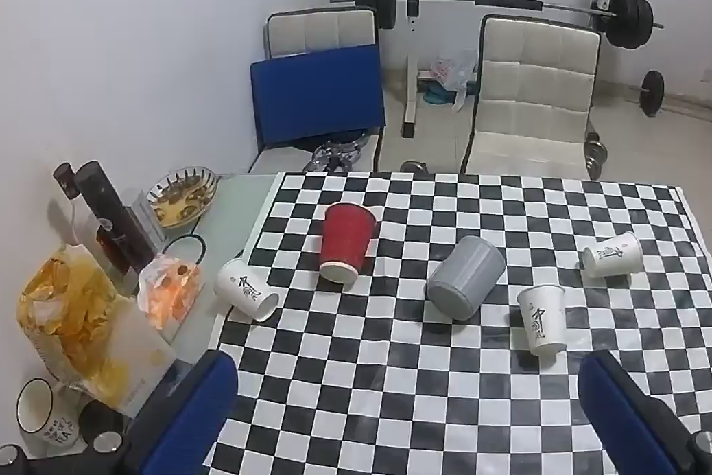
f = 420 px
Is the red cup at pixel (343,244) less broad than 0.1 m?
A. No
B. Yes
B.
Up or down in the image: which way must the bowl at pixel (182,193) move to reach the grey cup at pixel (465,281)?
A. up
B. down
B.
Which side of the bowl at pixel (182,193) is the red cup at pixel (343,244) on in the image, left or right?
A. left
B. right
B.
Toward which side of the frame must the red cup at pixel (343,244) be moved to get to the grey cup at pixel (465,281)? Choose left or right.
A. left
B. right
B.
